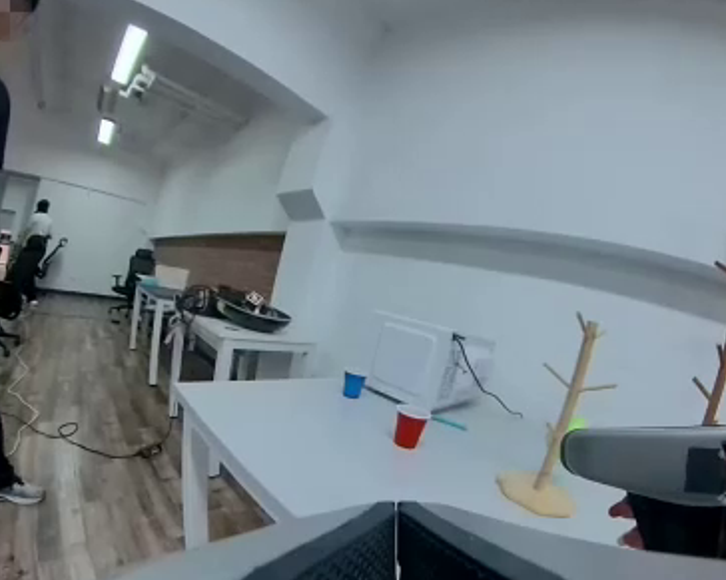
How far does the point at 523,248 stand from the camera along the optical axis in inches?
49.79

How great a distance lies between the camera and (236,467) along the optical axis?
0.383 meters

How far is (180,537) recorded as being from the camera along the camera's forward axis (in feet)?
2.737

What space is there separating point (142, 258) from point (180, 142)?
194.1cm

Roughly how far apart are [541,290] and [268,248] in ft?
7.340

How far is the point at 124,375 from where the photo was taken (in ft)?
7.081

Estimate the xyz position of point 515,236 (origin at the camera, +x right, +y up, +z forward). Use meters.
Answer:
(0.662, 0.257, 1.248)

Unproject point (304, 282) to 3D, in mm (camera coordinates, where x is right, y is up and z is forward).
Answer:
(-369, 54, 1914)

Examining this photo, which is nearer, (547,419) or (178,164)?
(547,419)

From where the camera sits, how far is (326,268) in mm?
1945

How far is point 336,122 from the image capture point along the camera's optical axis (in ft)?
6.182

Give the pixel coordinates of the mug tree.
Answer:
(557, 425)

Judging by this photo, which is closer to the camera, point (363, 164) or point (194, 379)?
point (363, 164)

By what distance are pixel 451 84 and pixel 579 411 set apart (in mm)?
1788

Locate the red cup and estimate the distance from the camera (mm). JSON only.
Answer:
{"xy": [409, 429], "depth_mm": 543}

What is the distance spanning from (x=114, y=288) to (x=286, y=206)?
4038 mm

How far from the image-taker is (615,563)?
1.42 inches

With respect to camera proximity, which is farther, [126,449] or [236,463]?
[126,449]

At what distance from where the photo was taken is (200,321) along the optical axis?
4.789 ft
